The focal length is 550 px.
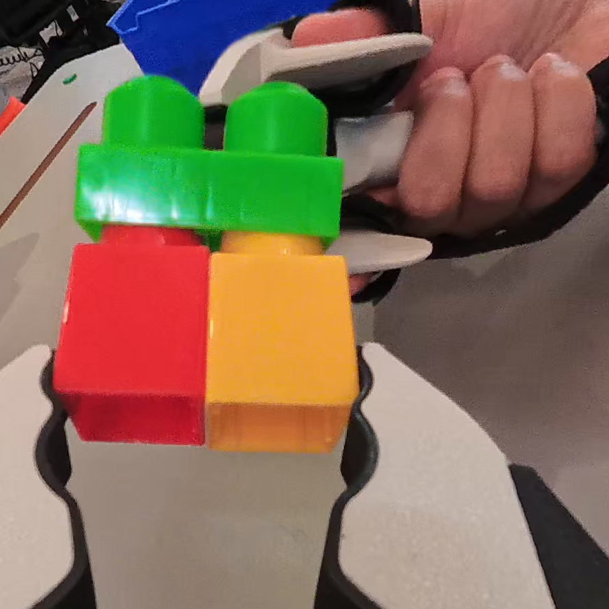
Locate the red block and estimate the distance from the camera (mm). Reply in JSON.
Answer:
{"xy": [132, 334], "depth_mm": 110}

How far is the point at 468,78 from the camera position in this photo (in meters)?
0.237

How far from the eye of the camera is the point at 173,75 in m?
0.515

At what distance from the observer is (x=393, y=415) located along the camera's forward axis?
10.3 centimetres

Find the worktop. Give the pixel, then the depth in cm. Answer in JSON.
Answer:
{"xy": [554, 442], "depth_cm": 23.5}

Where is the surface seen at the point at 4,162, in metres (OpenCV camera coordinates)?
(-0.382, -0.173, 0.672)

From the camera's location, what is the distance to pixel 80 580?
6.2cm

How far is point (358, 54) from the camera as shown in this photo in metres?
0.172

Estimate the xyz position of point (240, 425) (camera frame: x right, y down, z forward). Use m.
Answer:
(-0.015, 0.027, 0.116)

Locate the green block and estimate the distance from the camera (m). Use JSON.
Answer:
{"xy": [207, 188], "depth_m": 0.131}

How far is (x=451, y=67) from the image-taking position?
223mm

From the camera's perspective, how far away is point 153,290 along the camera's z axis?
11.5 cm

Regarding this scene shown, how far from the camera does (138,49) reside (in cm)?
50.1
